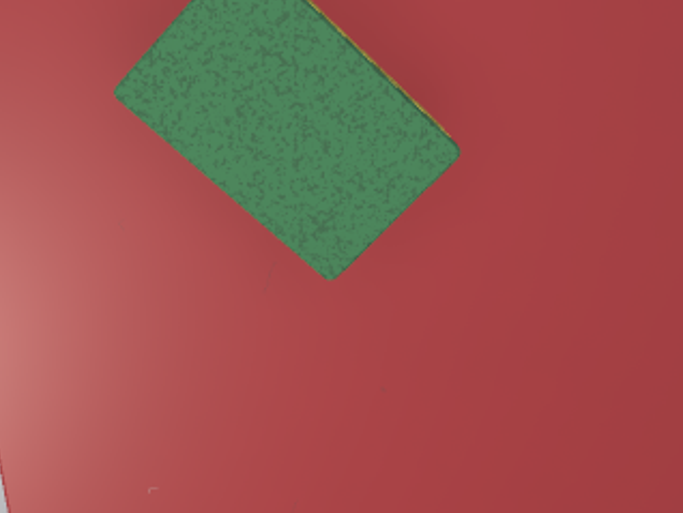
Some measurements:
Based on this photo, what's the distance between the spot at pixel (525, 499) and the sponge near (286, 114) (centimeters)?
Around 21.6 cm, point to point.
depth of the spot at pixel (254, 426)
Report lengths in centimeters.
About 38.1 cm.
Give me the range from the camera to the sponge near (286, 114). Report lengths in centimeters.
About 29.3 cm.
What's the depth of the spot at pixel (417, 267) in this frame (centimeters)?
Roughly 36.0 cm.
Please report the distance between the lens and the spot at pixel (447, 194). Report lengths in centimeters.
Maybe 35.0 cm.
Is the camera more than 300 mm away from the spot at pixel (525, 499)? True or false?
true
